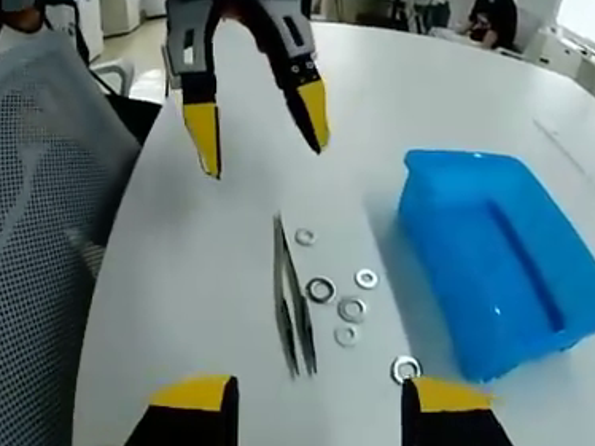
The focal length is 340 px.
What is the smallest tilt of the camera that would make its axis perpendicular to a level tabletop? 44 degrees
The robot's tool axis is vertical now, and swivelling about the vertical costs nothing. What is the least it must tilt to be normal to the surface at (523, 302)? 0 degrees
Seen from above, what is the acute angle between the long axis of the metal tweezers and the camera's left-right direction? 83 degrees
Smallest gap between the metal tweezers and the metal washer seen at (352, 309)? 2cm
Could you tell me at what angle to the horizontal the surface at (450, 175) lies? 86 degrees
